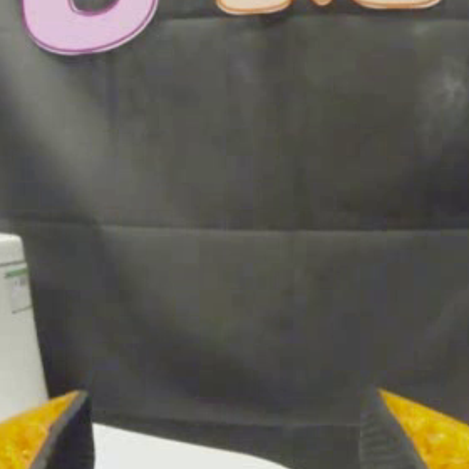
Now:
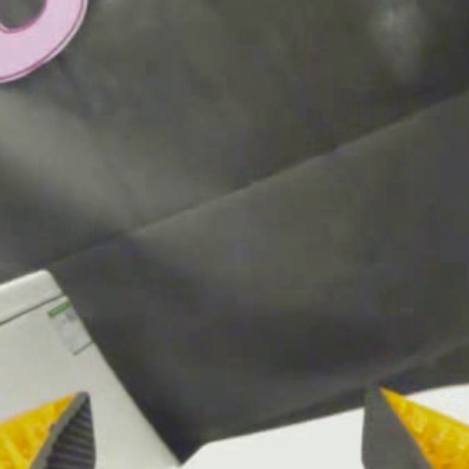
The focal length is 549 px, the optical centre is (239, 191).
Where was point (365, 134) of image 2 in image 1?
[325, 224]
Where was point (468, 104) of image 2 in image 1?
[424, 233]
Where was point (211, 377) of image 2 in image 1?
[113, 364]
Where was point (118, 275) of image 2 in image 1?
[76, 254]
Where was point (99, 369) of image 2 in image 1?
[28, 329]
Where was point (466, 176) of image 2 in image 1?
[389, 290]
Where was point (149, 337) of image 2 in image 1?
[73, 312]
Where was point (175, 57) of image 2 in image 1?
[205, 99]
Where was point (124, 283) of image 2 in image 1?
[74, 263]
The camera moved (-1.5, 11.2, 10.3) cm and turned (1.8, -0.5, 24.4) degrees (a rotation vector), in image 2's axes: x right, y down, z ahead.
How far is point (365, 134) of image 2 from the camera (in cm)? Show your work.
Match in image 1: (325, 224)
Lens distortion: too large to triangulate
Depth: about 73.0 cm
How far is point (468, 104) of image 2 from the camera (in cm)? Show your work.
Match in image 1: (424, 233)
Lens distortion: too large to triangulate
Depth: about 71.4 cm
